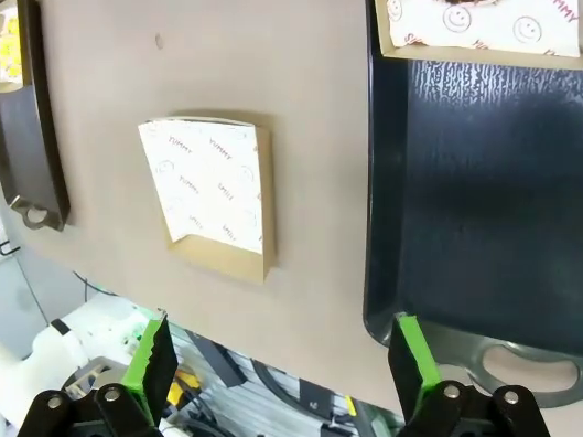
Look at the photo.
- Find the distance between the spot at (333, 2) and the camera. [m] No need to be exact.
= 0.26
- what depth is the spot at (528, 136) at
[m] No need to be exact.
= 0.22
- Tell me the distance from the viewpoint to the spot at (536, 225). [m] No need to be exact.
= 0.24
